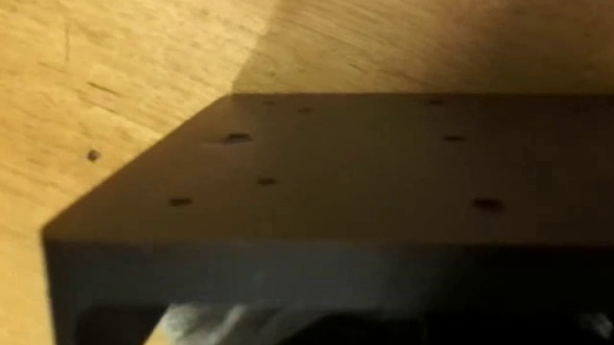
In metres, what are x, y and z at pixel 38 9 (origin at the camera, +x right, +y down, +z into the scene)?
(-0.089, -0.054, 0.238)

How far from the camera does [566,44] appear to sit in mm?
217

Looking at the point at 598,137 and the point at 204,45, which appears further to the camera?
the point at 204,45

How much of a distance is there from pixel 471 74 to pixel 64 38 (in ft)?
0.444

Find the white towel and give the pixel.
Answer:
[206,333]

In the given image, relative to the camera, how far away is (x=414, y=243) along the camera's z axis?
0.088m

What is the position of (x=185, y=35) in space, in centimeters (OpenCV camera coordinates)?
(-4.0, -4.5, 23.3)

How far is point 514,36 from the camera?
0.219m

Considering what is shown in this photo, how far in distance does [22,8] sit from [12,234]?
0.268ft

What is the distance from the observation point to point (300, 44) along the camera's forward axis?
0.229m

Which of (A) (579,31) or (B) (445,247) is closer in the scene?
(B) (445,247)

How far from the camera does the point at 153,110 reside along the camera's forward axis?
0.791ft

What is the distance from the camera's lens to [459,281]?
89 millimetres

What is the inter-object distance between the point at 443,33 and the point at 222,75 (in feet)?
0.239

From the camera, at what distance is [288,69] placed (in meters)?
0.231

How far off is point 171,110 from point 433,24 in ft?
0.300

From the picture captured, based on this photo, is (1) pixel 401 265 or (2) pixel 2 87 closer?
(1) pixel 401 265

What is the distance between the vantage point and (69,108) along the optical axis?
9.65 inches
